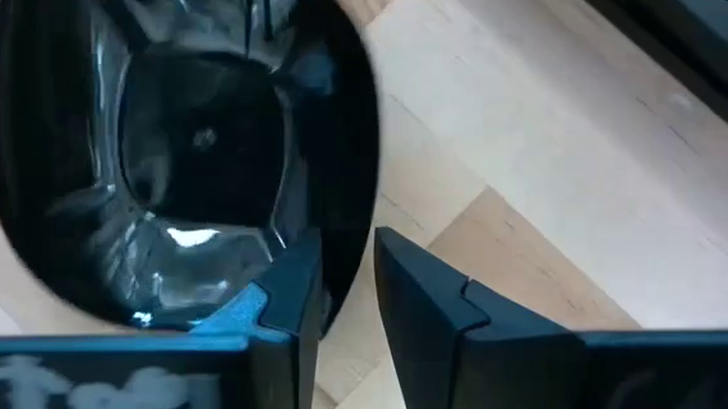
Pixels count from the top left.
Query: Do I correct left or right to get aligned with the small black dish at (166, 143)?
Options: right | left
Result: left
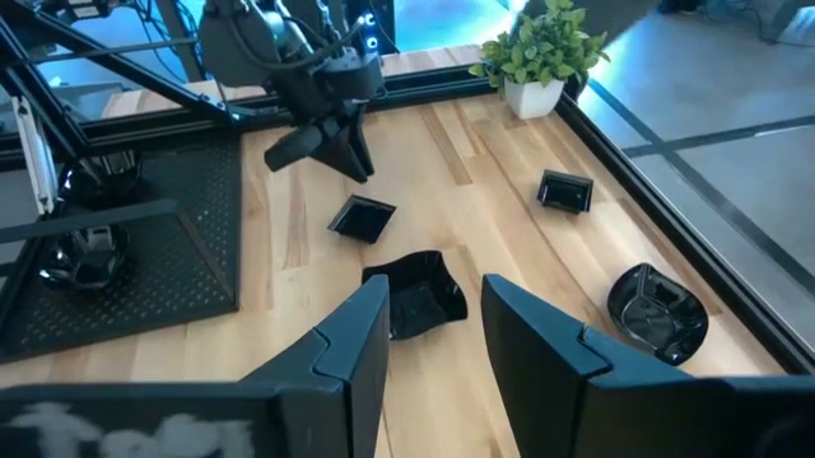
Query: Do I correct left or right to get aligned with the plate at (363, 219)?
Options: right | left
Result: left
